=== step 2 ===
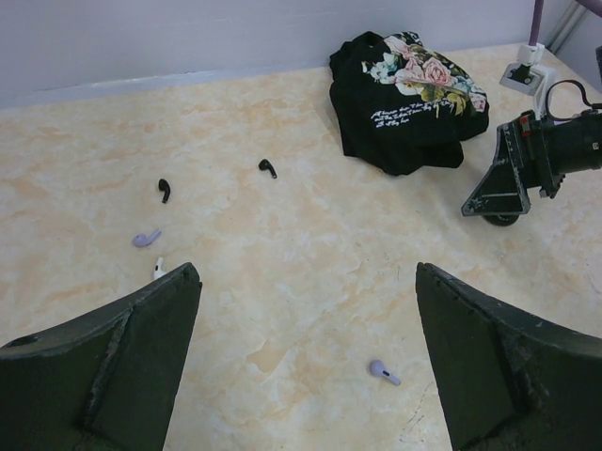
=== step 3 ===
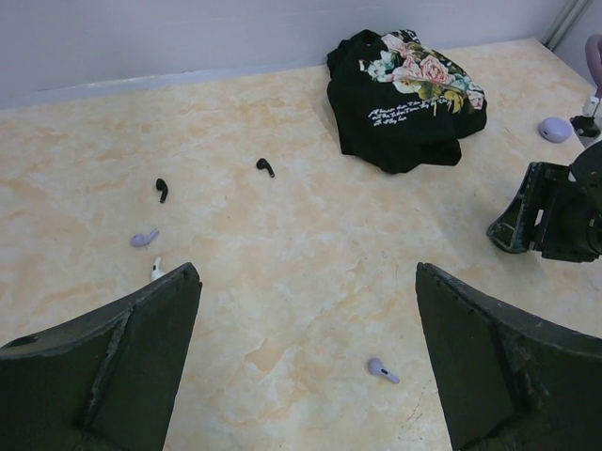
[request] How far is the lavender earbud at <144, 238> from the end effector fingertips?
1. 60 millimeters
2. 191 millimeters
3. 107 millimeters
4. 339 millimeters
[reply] 4. 339 millimeters
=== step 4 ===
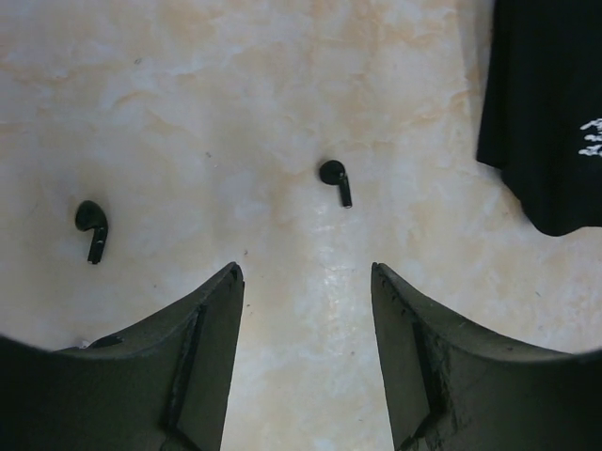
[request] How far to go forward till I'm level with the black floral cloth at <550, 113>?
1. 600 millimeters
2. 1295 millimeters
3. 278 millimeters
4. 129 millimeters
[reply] 4. 129 millimeters
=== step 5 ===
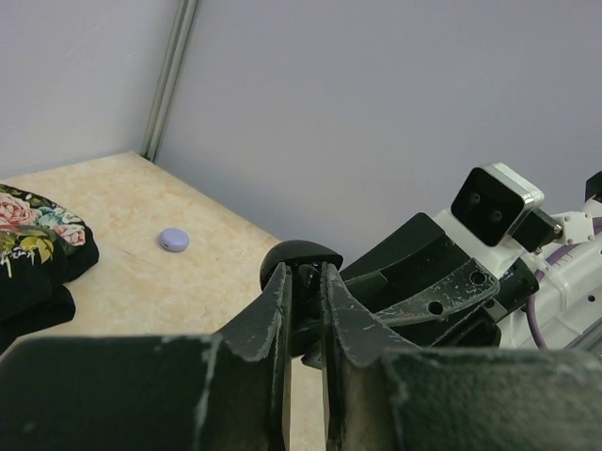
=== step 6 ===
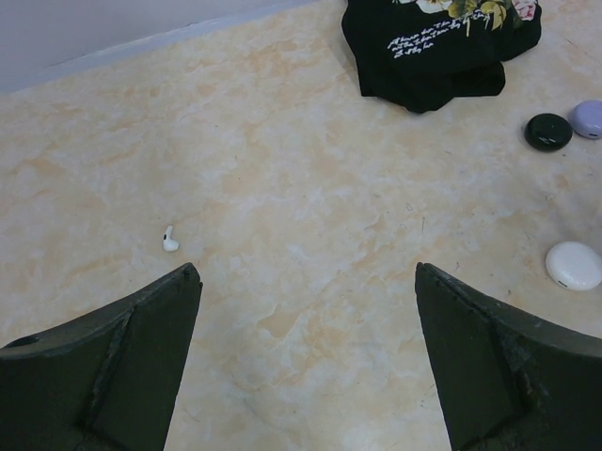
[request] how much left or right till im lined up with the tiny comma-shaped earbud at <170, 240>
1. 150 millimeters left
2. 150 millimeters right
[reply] 1. 150 millimeters left
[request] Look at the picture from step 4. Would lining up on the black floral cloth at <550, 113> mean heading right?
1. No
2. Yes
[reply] 2. Yes
